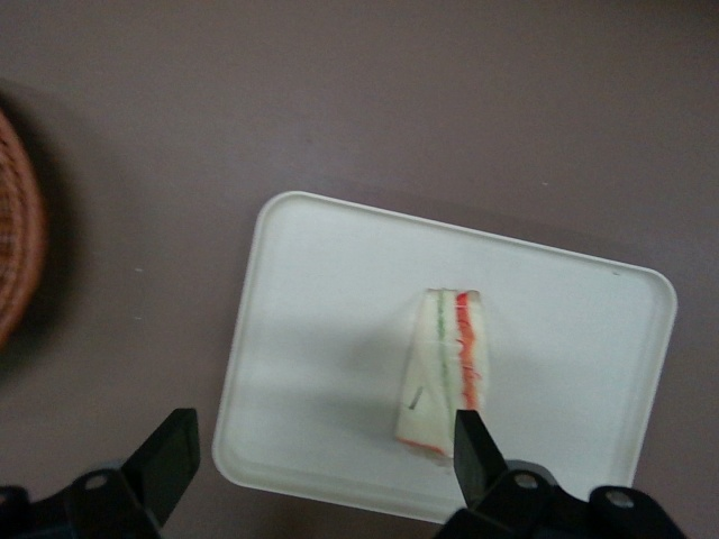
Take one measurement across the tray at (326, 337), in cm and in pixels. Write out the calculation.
Actual size ≈ 38.4 cm
Opposite edges: (235, 331), (649, 414)
Apparent size = √((649 - 235)² + (414 - 331)²) = 422 px
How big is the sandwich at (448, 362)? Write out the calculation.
Actual size ≈ 13.7 cm
Opposite edges: (431, 449), (463, 290)
Apparent size = √((463 - 431)² + (449 - 290)²) = 162 px
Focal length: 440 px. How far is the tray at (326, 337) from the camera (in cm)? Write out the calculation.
Depth = focal length × actual size / apparent size = 440 × 38.4 / 422 = 40.0 cm
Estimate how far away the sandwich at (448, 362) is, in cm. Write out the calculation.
Depth = focal length × actual size / apparent size = 440 × 13.7 / 162 = 37.2 cm
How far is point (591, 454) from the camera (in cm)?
40.1
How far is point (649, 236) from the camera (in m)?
0.394
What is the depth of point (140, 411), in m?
0.389
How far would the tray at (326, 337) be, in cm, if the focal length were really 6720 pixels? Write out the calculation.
Depth = focal length × actual size / apparent size = 6720 × 38.4 / 422 = 611.5 cm
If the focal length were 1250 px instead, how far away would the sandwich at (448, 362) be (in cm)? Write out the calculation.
Depth = focal length × actual size / apparent size = 1250 × 13.7 / 162 = 105.7 cm
